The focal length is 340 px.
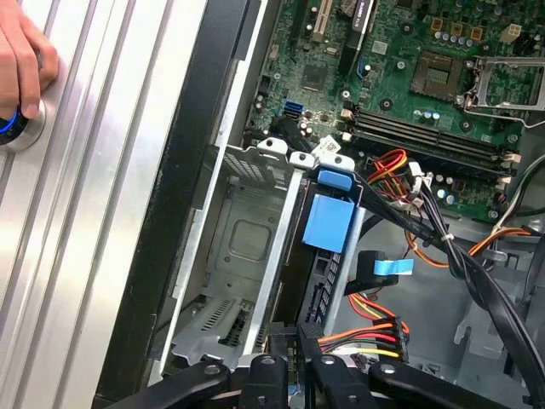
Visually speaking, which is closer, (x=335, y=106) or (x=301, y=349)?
(x=301, y=349)

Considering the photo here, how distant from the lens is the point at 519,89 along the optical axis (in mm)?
307

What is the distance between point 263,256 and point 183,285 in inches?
6.54

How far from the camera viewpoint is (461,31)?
311 mm

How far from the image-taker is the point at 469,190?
1.003ft

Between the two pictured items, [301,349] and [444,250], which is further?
[444,250]

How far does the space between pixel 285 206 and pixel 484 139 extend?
0.781 ft

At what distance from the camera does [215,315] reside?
0.254 meters

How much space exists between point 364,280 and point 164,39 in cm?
32.0

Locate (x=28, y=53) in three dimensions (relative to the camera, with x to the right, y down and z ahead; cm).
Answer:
(-22.1, -14.1, 30.5)

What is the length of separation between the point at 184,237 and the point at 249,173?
0.125m

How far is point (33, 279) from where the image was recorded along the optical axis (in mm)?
341

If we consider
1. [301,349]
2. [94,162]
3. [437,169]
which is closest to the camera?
[301,349]

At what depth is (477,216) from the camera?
1.004 feet

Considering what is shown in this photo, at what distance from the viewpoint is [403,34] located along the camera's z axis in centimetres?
31.4

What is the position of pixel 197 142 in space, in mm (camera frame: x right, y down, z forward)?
(-34, -31, 159)

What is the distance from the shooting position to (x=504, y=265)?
0.884 feet
